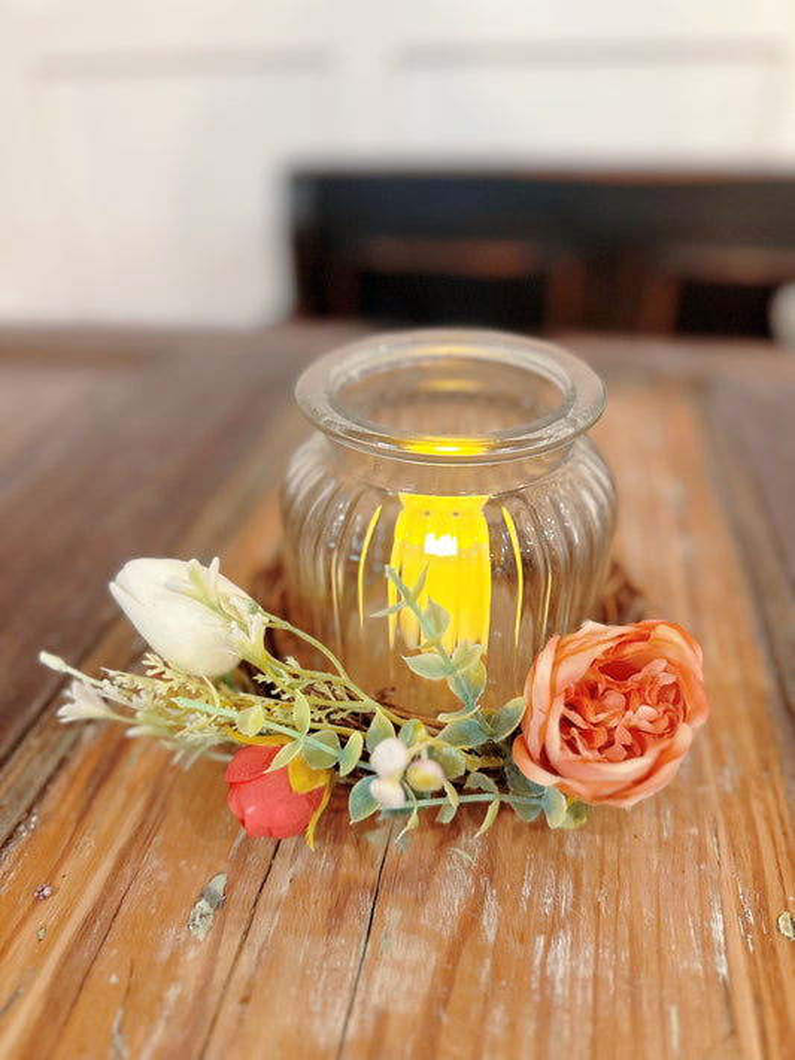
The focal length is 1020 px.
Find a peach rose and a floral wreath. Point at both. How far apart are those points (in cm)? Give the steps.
Peach rose: pixel (612, 711), depth ≈ 28.6 cm
Floral wreath: pixel (372, 747), depth ≈ 29.9 cm
Gap in the image plane ≈ 6.9 cm
Depth gap = 29.9 - 28.6 = 1.3 cm
Distance = sqrt(gap in the image plane^2 + depth gap^2) = sqrt(6.9^2 + 1.3^2) = 7.0 cm
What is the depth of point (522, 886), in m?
0.31
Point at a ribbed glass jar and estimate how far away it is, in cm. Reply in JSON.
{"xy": [446, 503], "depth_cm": 32.7}
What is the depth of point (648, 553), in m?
0.46
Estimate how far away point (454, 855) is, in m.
0.31
